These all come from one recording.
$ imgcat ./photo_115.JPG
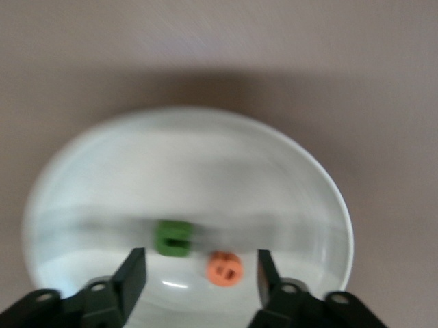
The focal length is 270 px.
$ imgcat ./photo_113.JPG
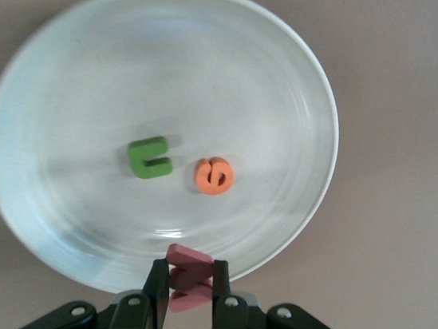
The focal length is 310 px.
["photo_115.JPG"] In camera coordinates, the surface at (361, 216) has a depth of 7.1 inches.
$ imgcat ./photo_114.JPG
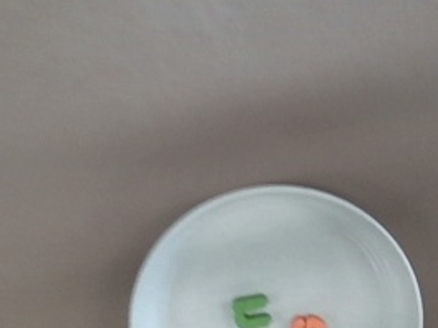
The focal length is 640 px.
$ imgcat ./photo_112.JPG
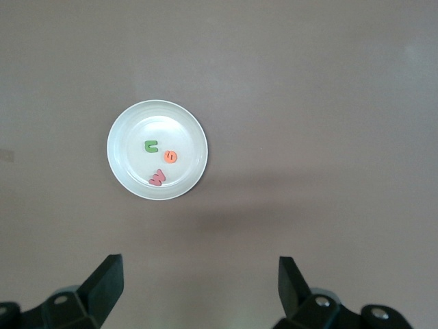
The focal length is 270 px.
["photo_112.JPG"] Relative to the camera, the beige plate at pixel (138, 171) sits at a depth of 21.4 inches.
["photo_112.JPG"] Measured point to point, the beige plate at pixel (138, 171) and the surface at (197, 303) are 12.8 inches apart.
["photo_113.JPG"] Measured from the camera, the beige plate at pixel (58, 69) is 5.9 inches away.
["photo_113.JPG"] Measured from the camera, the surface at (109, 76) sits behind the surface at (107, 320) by 1.9 inches.
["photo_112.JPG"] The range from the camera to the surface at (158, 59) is 20.4 inches.
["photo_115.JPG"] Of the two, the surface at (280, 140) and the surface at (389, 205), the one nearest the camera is the surface at (280, 140).
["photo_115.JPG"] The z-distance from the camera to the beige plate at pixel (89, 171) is 6.0 inches.
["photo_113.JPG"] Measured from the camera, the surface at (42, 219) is 7.1 inches away.
